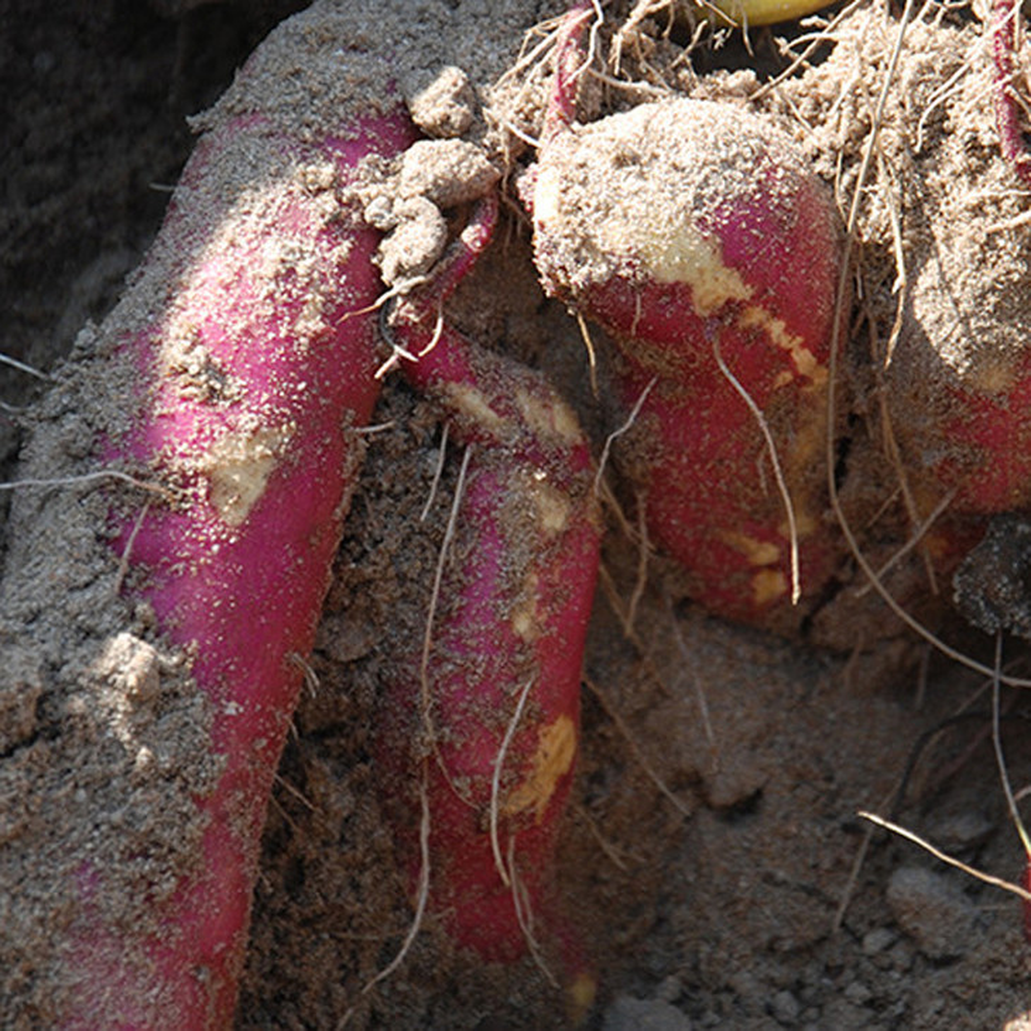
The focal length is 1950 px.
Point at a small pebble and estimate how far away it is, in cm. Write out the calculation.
Pixel: (931, 911)
Edge pixels: (896, 870), (965, 949)
Span in pixels = √((965 - 896)² + (949 - 870)²) = 105 px
True span ≈ 2.5 cm
Distance from the camera = focal length · true span / span in pixels = 1950 · 2.5 / 105 = 46.4 cm
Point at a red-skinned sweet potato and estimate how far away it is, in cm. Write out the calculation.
Pixel: (495, 640)
Edge pixels: (489, 199), (495, 956)
Span in pixels = √((495 - 489)² + (956 - 199)²) = 757 px
True span ≈ 17.6 cm
Distance from the camera = focal length · true span / span in pixels = 1950 · 17.6 / 757 = 45.3 cm
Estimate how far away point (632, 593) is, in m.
0.500
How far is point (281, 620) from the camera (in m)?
0.427
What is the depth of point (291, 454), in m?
0.430
